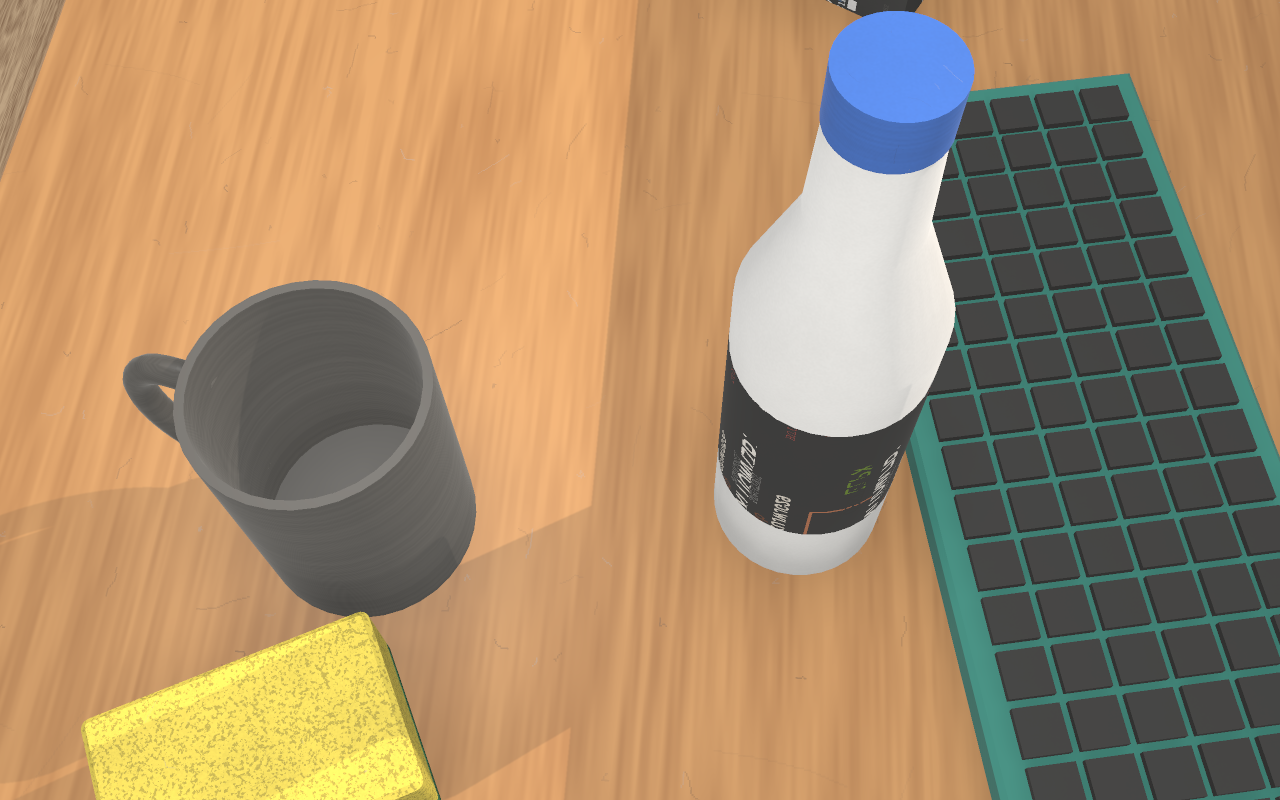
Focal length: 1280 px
need distance the mug at (318, 431) to the bottle at (843, 304) Roughly 23.5 centimetres.
need distance the spot at (344, 270) to the spot at (360, 767) Roughly 21.1 centimetres.
need distance the spot at (1158, 398) to the spot at (708, 450) Roughly 16.5 centimetres.
need distance the spot at (385, 624) to the spot at (1171, 607) Roughly 26.9 centimetres.
What depth does the camera see the bottle at (843, 304) at? Roughly 31.3 centimetres.
Depth to the mug at (318, 431), please. Roughly 47.3 centimetres.
Tell me the distance from the camera to the spot at (344, 270). Roughly 51.8 centimetres.
